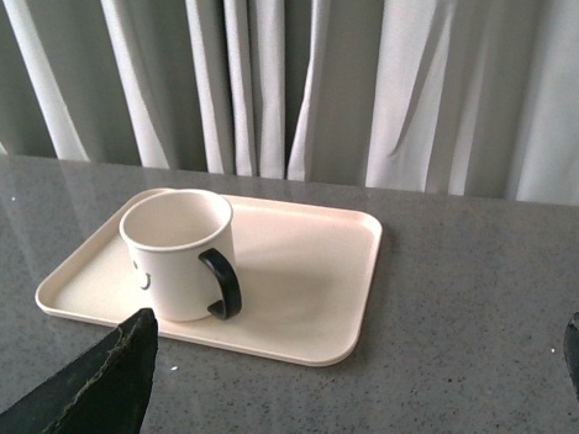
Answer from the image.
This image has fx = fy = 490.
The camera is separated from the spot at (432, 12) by 0.466 metres.
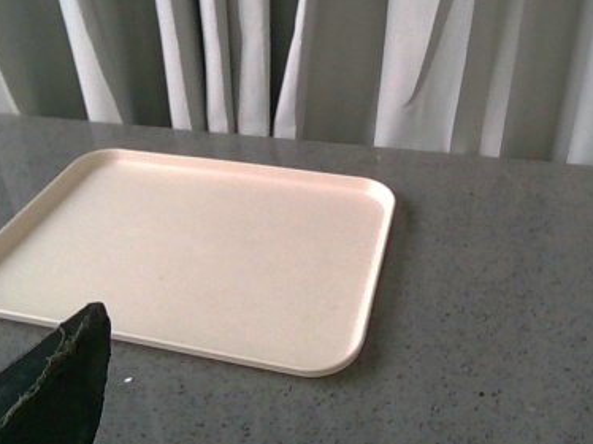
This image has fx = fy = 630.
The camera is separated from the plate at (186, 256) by 0.502 metres.
